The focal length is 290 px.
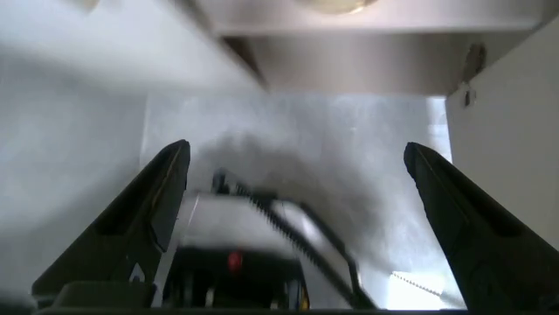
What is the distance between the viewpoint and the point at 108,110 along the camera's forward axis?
2.511ft

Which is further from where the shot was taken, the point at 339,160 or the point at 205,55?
the point at 339,160

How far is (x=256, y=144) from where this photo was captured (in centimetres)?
80.9

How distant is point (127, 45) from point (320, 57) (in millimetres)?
404

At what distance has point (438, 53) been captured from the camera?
59.2 cm

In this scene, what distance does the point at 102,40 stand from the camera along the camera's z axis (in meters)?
0.40

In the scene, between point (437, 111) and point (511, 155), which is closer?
point (511, 155)

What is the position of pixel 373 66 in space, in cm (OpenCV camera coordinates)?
(20.8, -20.0, 63.2)

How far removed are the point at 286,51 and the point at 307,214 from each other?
0.38 meters

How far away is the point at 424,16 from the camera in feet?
1.10

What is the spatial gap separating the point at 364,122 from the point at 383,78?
0.14 metres

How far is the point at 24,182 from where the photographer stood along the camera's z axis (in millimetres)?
587

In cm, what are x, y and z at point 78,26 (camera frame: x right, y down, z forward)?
(-25.1, -16.4, 35.9)

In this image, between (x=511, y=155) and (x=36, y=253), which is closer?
(x=511, y=155)

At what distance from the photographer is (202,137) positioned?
2.788 ft

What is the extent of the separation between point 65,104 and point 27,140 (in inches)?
4.40

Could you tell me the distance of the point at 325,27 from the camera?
36.1cm

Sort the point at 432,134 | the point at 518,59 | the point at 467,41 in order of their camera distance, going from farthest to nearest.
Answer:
the point at 432,134
the point at 467,41
the point at 518,59

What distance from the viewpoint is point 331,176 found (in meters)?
0.75

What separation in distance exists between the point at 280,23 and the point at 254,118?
44.5cm

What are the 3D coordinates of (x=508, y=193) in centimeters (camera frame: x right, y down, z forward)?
(30.7, 4.9, 38.3)

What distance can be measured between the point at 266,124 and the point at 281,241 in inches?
14.35

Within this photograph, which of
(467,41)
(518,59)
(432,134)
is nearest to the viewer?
(518,59)
